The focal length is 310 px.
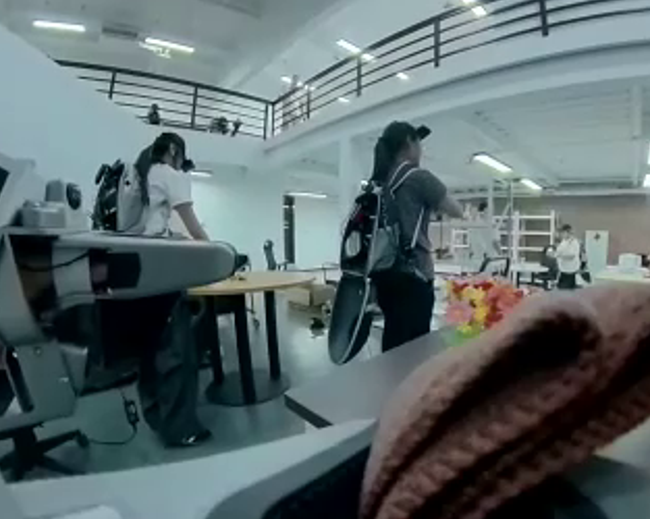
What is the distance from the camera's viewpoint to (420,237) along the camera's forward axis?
1402 mm

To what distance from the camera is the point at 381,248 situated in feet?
4.65

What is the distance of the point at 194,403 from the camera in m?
1.56

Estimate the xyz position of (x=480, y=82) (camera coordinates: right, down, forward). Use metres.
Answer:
(1.443, -1.806, 2.610)

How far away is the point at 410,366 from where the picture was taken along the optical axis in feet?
1.79

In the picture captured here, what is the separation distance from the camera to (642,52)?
1377 mm

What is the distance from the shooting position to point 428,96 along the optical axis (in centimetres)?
312.5

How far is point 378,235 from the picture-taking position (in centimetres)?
143.5

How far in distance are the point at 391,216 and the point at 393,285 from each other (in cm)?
32.0

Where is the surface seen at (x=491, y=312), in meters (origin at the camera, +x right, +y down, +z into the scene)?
(0.192, 0.063, 0.328)

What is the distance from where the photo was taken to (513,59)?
2.24 meters

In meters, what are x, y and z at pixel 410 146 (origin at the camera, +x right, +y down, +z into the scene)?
(0.404, -0.573, 1.482)

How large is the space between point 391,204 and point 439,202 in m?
0.24

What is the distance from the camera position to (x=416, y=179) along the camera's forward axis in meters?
1.39
